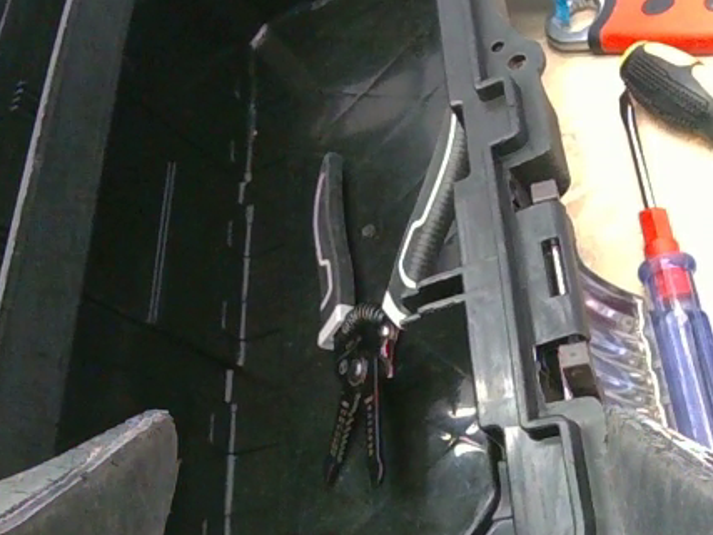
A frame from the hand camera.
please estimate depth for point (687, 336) 0.237 metres
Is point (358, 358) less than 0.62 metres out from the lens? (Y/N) Y
